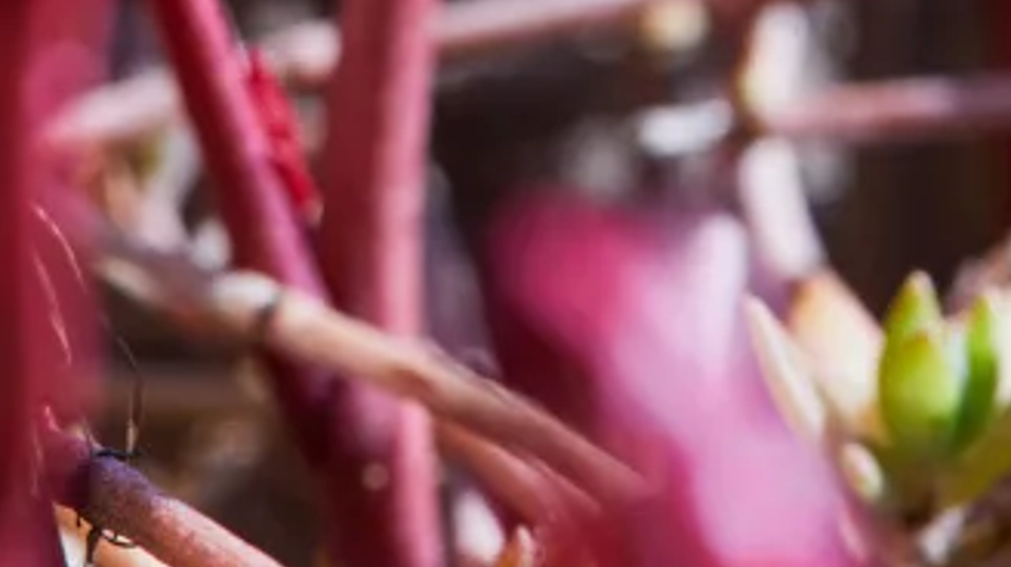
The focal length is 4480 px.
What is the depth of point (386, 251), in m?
0.287
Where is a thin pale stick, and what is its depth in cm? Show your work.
Location: (352, 352)
Edge pixels: (81, 235), (642, 488)
Apparent span = sqrt((642 - 81)^2 + (488 - 235)^2) = 615 px
Actual span ≈ 3.7 cm
Depth = focal length * actual span / apparent span = 4480 * 3.7 / 615 = 27.0 cm
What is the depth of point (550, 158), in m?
0.415
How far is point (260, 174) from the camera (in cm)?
28.2
